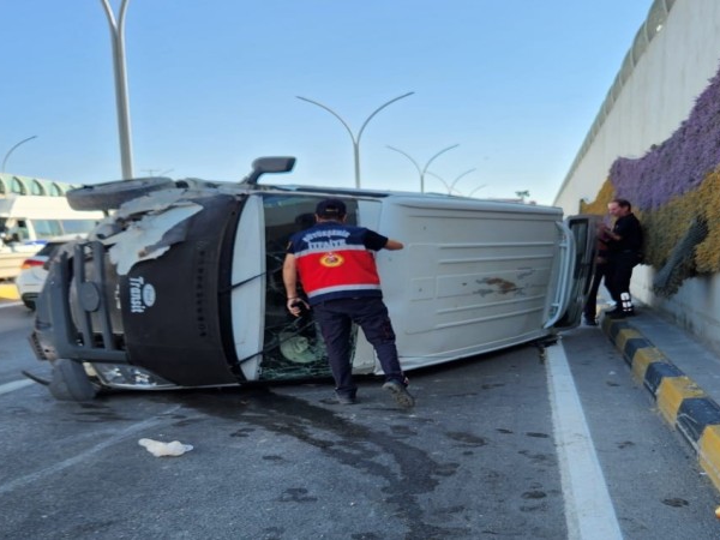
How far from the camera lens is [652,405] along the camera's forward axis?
15.9 ft

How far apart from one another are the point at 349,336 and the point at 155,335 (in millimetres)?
1417

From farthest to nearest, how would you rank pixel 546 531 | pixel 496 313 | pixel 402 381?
1. pixel 496 313
2. pixel 402 381
3. pixel 546 531

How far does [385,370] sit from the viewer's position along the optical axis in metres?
4.76

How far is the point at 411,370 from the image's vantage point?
221 inches

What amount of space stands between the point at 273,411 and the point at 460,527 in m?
2.19

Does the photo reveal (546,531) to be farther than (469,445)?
No

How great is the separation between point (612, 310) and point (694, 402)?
16.3 feet

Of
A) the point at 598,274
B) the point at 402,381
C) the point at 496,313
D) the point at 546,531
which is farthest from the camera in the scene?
the point at 598,274

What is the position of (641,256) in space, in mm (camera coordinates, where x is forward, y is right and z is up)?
(8319, 3580, 175)

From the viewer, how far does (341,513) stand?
122 inches

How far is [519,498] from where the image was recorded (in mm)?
3237

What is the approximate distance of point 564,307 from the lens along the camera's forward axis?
7.08 m

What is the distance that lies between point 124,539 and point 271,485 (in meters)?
0.80

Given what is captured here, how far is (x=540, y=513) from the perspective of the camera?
3.07 m

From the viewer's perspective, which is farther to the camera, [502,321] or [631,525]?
[502,321]

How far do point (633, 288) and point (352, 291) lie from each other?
27.8 ft

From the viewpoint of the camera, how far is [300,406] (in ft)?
16.2

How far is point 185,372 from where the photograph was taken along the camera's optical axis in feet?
16.0

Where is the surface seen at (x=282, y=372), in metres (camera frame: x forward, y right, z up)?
(5.13, -0.60, -0.80)

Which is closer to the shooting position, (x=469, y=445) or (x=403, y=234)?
(x=469, y=445)

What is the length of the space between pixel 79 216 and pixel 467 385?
16.9m

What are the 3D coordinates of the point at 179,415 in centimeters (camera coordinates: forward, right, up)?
(475, -130, -105)
